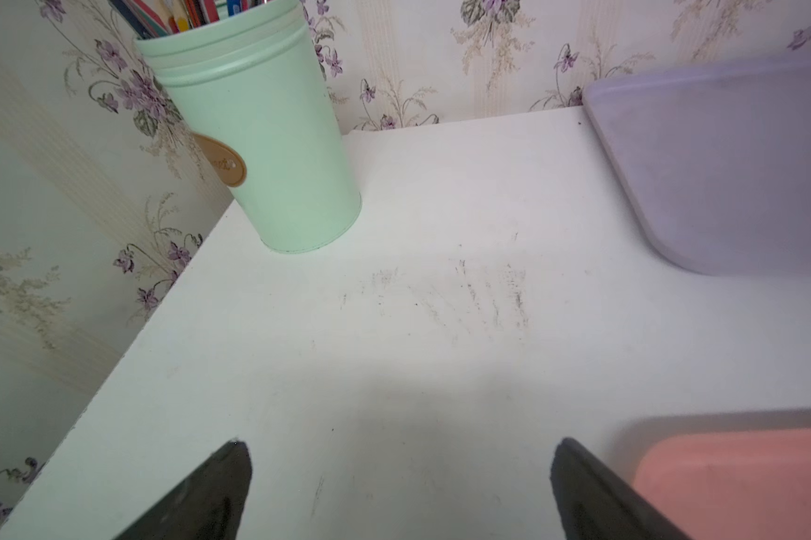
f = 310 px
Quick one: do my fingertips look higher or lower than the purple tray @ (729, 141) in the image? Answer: lower
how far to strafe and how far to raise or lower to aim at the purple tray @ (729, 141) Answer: right: 27.7 centimetres and up: 6.4 centimetres
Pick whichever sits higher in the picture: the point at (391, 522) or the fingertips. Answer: the fingertips
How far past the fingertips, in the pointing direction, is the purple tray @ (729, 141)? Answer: about 22.3 centimetres
